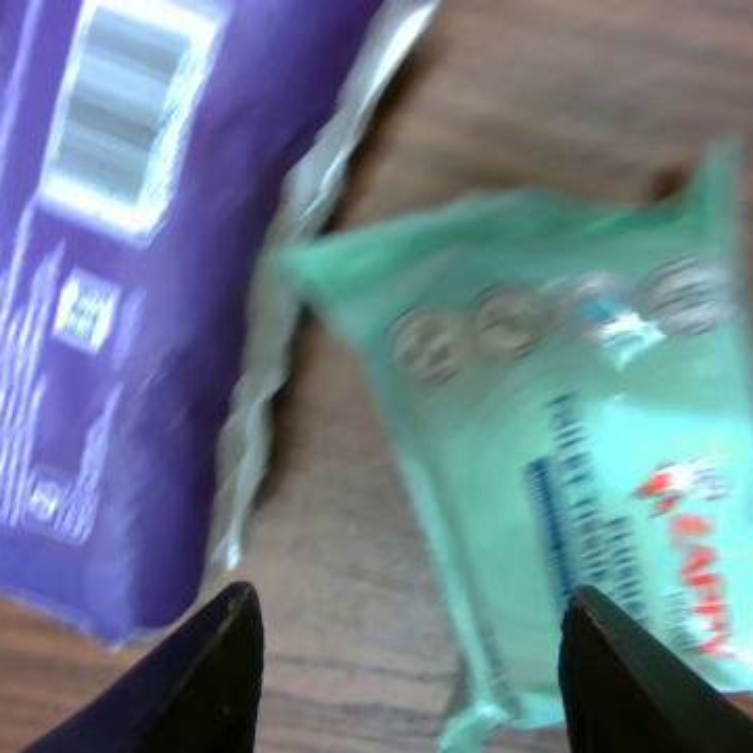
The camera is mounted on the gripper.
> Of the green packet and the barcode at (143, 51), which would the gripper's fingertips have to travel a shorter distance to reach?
The green packet
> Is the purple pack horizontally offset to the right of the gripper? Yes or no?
No
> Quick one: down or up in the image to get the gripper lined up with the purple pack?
Up
